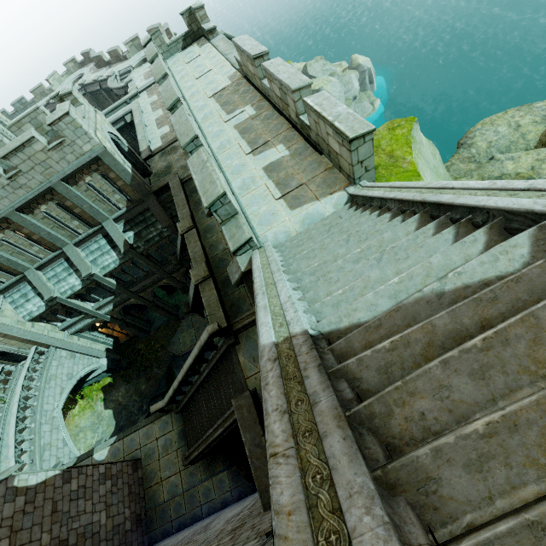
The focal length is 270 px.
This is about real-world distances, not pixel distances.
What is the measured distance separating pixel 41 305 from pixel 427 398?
24997 mm

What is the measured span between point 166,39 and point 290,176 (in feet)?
116

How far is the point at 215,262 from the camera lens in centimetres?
1373

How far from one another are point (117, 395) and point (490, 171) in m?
30.0

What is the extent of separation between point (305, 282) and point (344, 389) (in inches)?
80.9

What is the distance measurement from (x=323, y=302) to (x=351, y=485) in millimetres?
2046

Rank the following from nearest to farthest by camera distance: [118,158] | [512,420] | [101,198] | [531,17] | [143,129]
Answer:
[512,420] → [118,158] → [101,198] → [143,129] → [531,17]

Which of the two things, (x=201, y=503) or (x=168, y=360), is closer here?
(x=201, y=503)

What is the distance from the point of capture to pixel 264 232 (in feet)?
23.3

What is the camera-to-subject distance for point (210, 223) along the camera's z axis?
50.1 ft

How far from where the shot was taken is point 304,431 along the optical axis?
5.80 feet

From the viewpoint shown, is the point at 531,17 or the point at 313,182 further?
the point at 531,17

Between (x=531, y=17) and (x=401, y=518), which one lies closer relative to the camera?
(x=401, y=518)

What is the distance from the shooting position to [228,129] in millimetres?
10195

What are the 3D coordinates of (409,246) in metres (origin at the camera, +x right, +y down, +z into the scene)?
(1.72, -0.33, 3.45)

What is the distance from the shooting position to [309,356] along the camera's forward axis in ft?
7.62

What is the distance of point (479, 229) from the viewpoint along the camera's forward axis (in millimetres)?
2805

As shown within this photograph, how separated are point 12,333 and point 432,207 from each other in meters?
25.0

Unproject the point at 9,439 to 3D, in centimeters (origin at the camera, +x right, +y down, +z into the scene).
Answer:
(-1526, 967, 1583)

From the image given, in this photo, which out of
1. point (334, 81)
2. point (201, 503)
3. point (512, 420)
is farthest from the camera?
point (334, 81)

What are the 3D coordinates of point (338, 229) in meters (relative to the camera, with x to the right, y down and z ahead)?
(1.28, -0.86, 5.34)

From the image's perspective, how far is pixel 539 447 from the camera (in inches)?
50.4

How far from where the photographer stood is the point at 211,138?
1030cm
